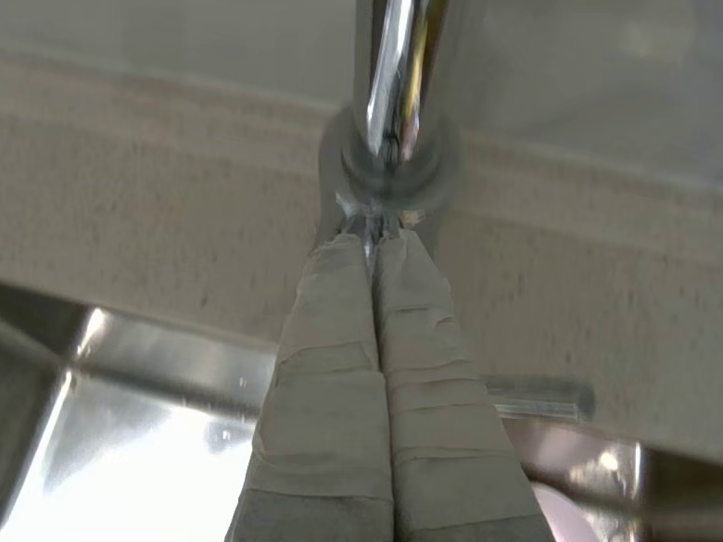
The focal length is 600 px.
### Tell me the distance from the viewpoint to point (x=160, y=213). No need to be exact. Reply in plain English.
The z-distance from the camera to point (x=160, y=213) is 12 in.

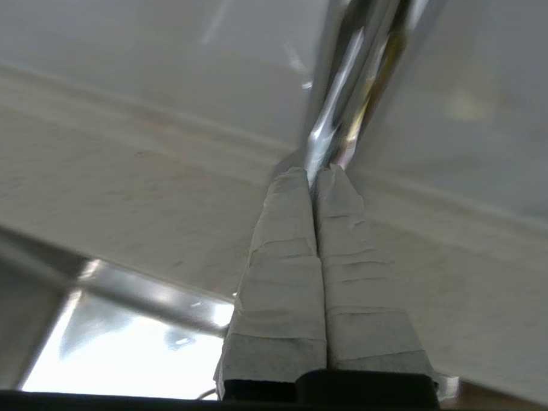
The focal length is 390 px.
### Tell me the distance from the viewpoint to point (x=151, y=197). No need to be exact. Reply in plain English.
The z-distance from the camera to point (x=151, y=197) is 12 in.

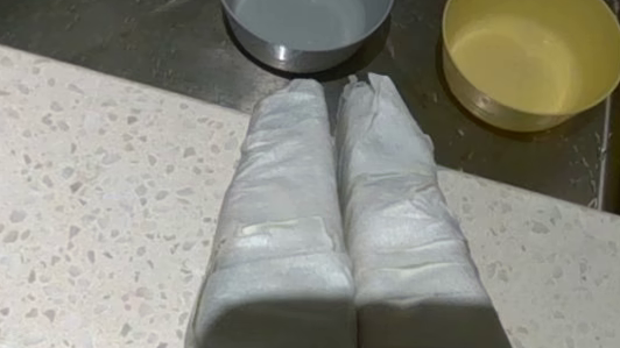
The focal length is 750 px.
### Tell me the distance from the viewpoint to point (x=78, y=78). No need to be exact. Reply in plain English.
The z-distance from the camera to point (x=78, y=78) is 10 in.

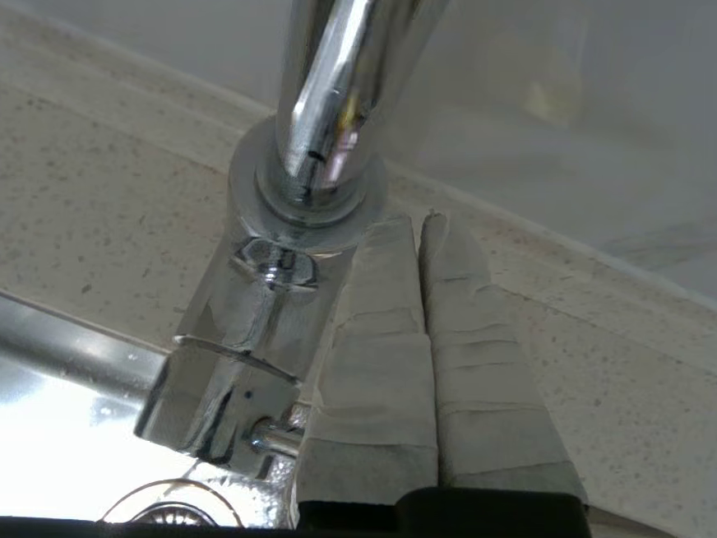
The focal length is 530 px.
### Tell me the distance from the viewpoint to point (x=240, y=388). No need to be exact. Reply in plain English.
The z-distance from the camera to point (x=240, y=388) is 7 in.

